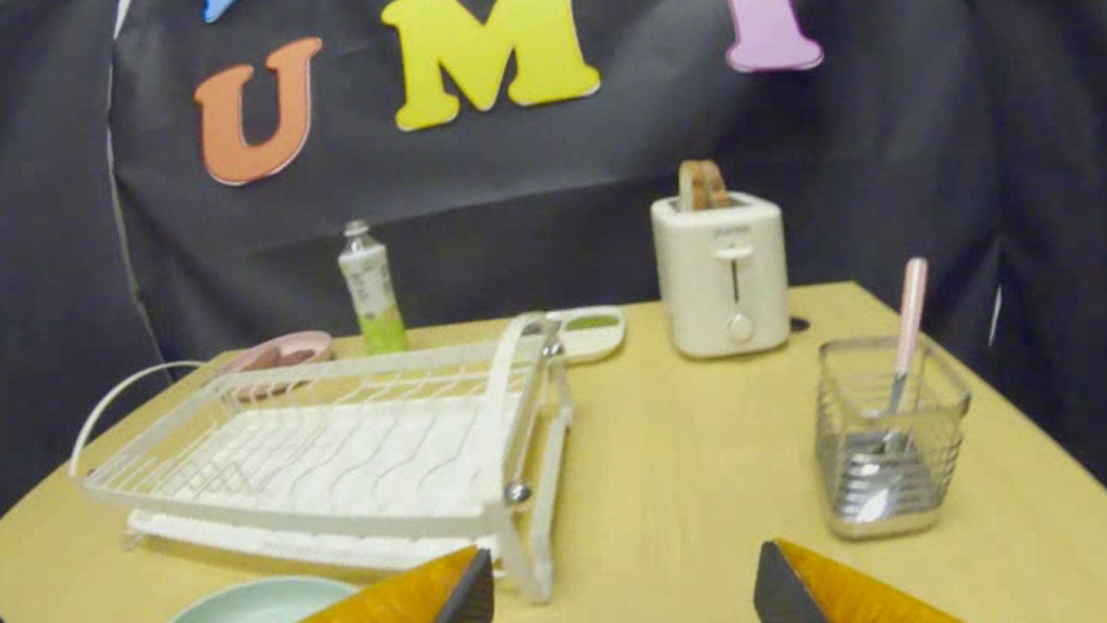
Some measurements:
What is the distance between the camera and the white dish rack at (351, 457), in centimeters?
Its depth is about 42.8cm.
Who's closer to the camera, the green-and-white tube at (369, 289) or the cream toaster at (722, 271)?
The nearer one is the cream toaster.
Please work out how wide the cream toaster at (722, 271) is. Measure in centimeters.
Best guess: 12.9cm.
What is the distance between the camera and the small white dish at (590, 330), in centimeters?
Close to 67.2cm.
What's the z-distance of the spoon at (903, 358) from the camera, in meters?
0.286m.
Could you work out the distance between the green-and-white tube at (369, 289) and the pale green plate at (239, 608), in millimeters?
The distance is about 479mm.
